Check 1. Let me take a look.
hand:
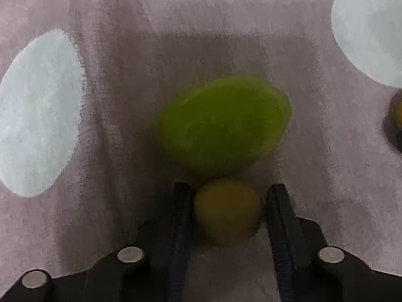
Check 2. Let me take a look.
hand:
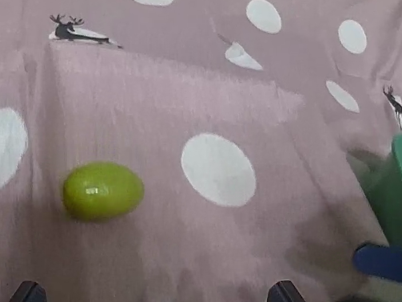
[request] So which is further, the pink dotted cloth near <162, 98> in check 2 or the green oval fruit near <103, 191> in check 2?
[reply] The pink dotted cloth
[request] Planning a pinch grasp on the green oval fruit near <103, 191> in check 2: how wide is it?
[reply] 1.3 inches
